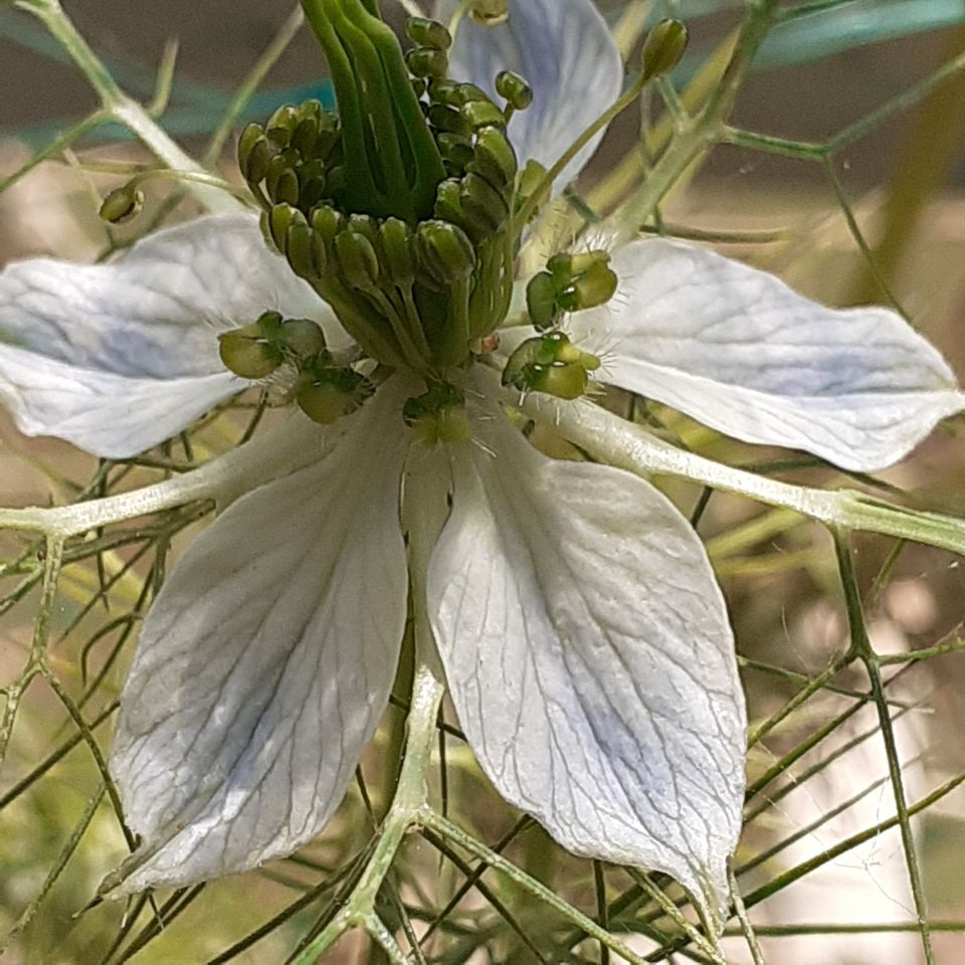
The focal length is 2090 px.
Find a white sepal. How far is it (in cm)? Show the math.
Position in the image: (593, 659)
Edges: (480, 418), (714, 913)
Size in pixels = √((714 - 480)² + (913 - 418)²) = 548 px
Real size ≈ 1.7 cm
Distance from the camera = focal length × real size / size in pixels = 2090 × 1.7 / 548 = 6.5 cm
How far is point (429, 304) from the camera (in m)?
0.067
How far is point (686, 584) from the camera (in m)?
0.065
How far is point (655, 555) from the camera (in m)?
0.066
